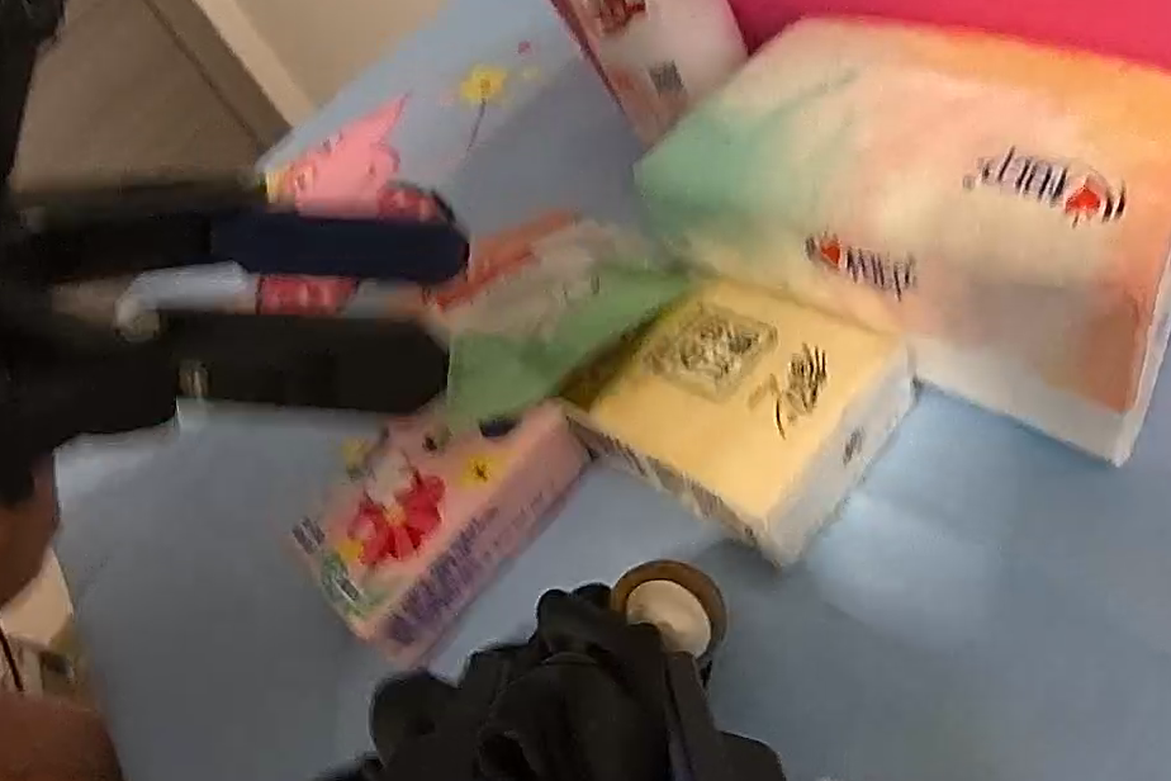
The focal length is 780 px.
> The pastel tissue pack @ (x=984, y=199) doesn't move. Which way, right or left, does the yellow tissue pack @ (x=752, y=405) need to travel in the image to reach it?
Right.
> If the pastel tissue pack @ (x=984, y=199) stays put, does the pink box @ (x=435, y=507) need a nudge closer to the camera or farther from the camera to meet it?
Closer.
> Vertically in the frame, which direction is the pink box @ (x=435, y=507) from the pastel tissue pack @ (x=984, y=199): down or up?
Down.
